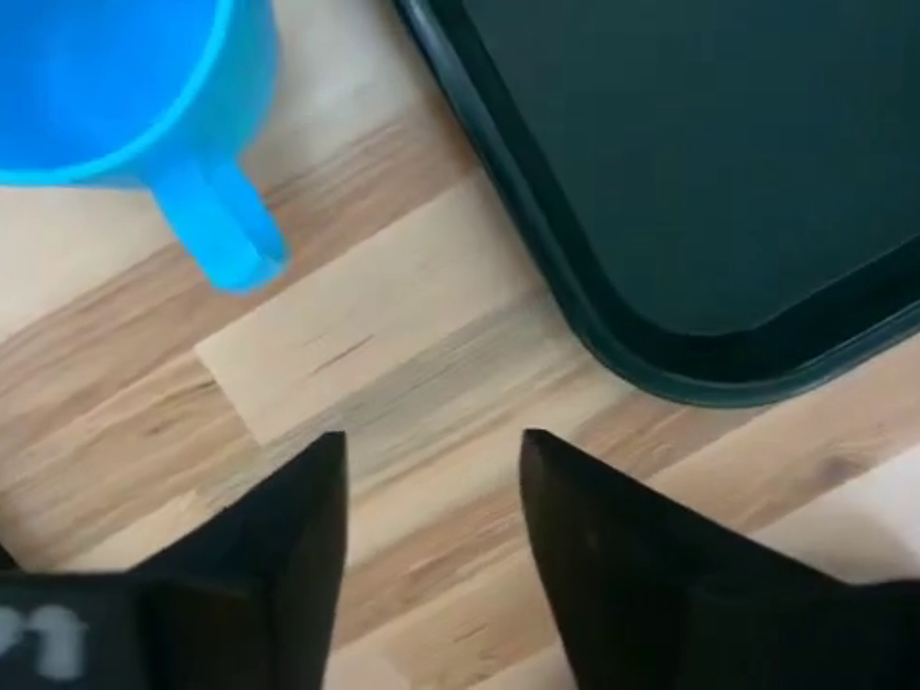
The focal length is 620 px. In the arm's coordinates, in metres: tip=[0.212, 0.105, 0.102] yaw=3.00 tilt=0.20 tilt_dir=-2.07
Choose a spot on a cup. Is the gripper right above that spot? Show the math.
Cup: pixel (31, 92)
Going straight down, the gripper lands at: (390, 355)
Offset right in the image ≈ -0.112 m
Offset up in the image ≈ 0.087 m
Image right, in the arm's axes = (cos(yaw), sin(yaw)) = (cos(3.00), sin(3.00)) = (-0.990, 0.141)
Image up, in the arm's axes = (-sin(yaw), cos(yaw)) = (-0.141, -0.990)
Move = offset right × image right + offset up × image up = -0.112 × (-0.990, 0.141) + 0.087 × (-0.141, -0.990) = (0.099, -0.102) m
New position = tip + move = (0.212, 0.105) + (0.099, -0.102) = (0.311, 0.003) m
Distance to move = √(0.099² + (-0.102)²) = 0.142 m
Lined up (within 0.02 m)? 0.142 ≥ 0.02, so no
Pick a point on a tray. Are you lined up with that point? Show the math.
Tray: pixel (735, 144)
Going straight down, the gripper lands at: (390, 355)
Offset right in the image ≈ 0.117 m
Offset up in the image ≈ 0.072 m
Image right, in the arm's axes = (cos(yaw), sin(yaw)) = (cos(3.00), sin(3.00)) = (-0.990, 0.141)
Image up, in the arm's axes = (-sin(yaw), cos(yaw)) = (-0.141, -0.990)
Move = offset right × image right + offset up × image up = 0.117 × (-0.990, 0.141) + 0.072 × (-0.141, -0.990) = (-0.126, -0.055) m
New position = tip + move = (0.212, 0.105) + (-0.126, -0.055) = (0.086, 0.050) m
Distance to move = √((-0.126)² + (-0.055)²) = 0.137 m
Lined up (within 0.02 m)? 0.137 ≥ 0.02, so no
